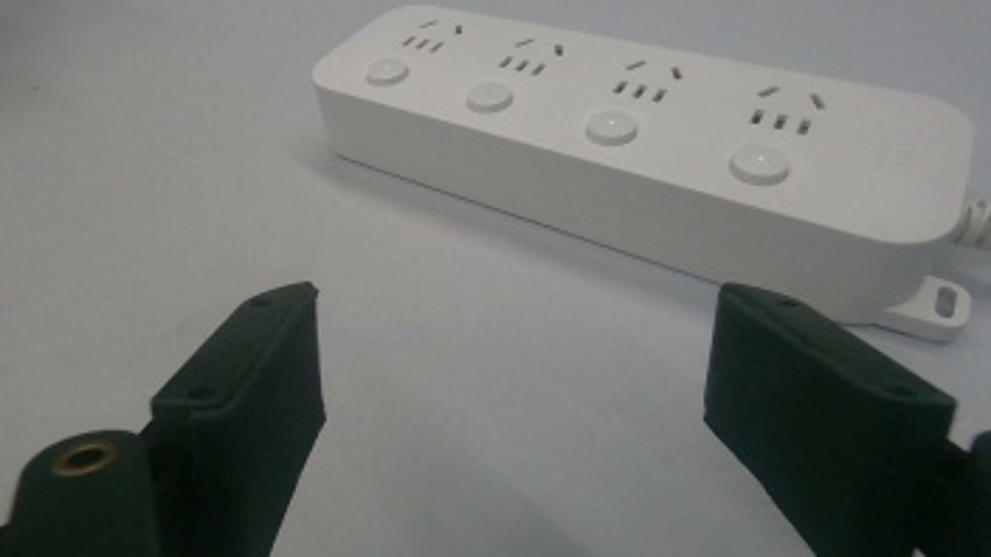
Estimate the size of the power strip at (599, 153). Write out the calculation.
True span ≈ 18.8 cm
Edge pixels: (320, 100), (956, 223)
Span in the image = √((956 − 320)² + (223 − 100)²) = 648 px
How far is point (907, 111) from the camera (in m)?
0.170
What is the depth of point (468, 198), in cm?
21.1
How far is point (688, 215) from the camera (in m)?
0.166
